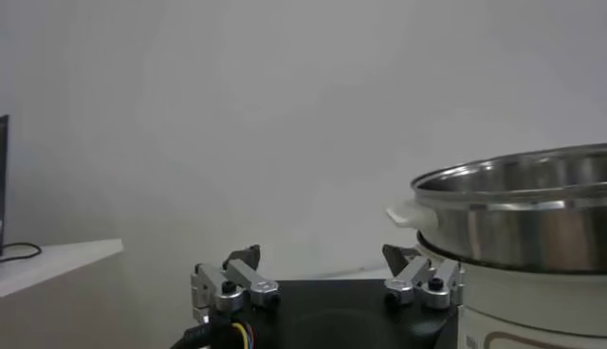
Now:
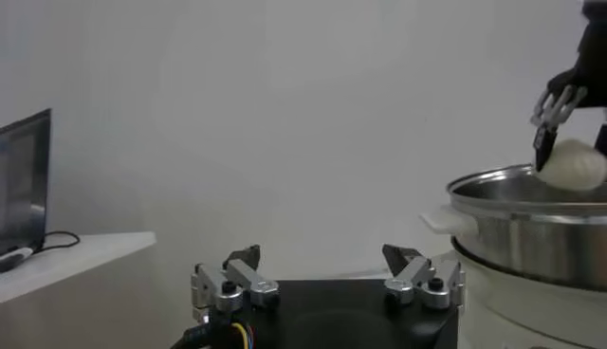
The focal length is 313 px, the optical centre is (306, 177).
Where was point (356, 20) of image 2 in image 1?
[325, 23]
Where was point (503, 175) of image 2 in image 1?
[465, 171]
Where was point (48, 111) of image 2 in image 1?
[6, 117]
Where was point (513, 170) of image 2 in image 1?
[474, 165]
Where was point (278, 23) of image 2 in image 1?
[247, 25]
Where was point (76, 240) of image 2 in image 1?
[37, 251]
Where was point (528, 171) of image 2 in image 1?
[488, 166]
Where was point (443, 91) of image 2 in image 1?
[411, 92]
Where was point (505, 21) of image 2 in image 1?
[466, 24]
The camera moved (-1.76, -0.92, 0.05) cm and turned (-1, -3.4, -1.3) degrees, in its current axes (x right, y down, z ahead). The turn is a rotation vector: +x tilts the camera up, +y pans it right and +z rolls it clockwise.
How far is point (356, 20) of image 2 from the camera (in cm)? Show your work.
Same point in image 1: (325, 23)
Lens distortion: small
Corrected for the turn = (325, 23) rotated by (1, 3.4, 1.3) degrees = (348, 16)
Disparity in x = 348 - 356 = -8 px, too small to triangulate
Depth by eye ≈ 64.1 cm
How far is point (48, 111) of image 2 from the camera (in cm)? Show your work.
Same point in image 1: (6, 117)
Lens distortion: small
Corrected for the turn = (6, 117) rotated by (1, 3.4, 1.3) degrees = (40, 108)
Disparity in x = 40 - 48 = -8 px, too small to triangulate
Depth by eye ≈ 57.1 cm
